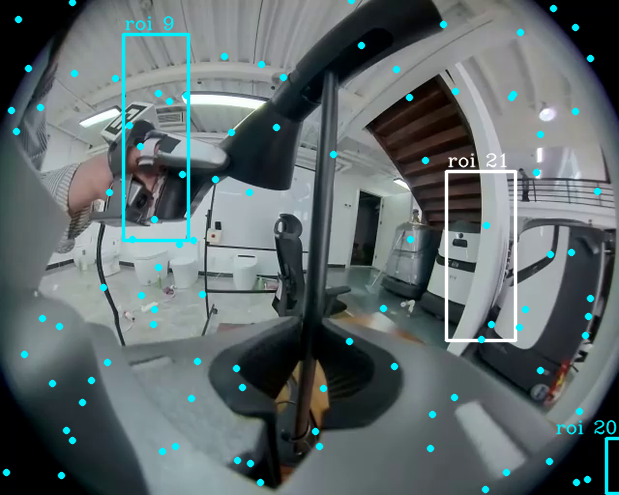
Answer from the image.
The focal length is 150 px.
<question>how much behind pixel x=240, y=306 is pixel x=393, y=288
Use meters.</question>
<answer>0.25 m, approximately.</answer>
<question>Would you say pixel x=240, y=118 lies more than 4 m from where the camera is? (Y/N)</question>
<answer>N</answer>
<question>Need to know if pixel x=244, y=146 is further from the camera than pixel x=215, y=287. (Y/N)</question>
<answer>N</answer>
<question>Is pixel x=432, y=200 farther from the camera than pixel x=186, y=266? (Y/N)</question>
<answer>Y</answer>
